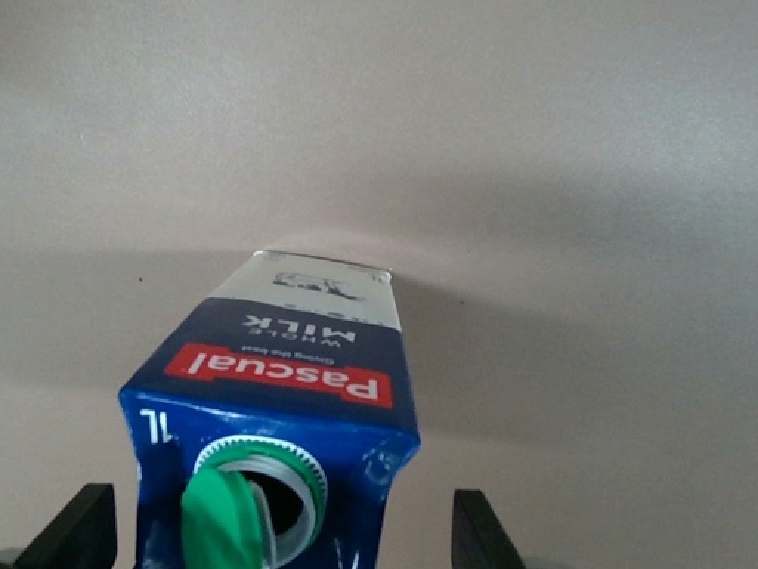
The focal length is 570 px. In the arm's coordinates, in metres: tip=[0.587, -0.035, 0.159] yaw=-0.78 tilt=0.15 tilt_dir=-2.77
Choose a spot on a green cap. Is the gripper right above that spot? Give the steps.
Green cap: at (222, 526)
Going straight down, the gripper lands at: (284, 519)
Offset right in the picture ≈ -0.007 m
Offset up in the picture ≈ 0.027 m
Picture right, in the arm's axes = (cos(yaw), sin(yaw)) = (cos(-0.78), sin(-0.78)) = (0.711, -0.703)
Picture up, in the arm's axes = (-sin(yaw), cos(yaw)) = (0.703, 0.711)
Move = offset right × picture right + offset up × picture up = -0.007 × (0.711, -0.703) + 0.027 × (0.703, 0.711) = (0.014, 0.024) m
New position = tip + move = (0.587, -0.035) + (0.014, 0.024) = (0.601, -0.011) m
Length of the move = √(0.014² + 0.024²) = 0.028 m
Lined up (within 0.02 m)? 0.028 ≥ 0.02, so no
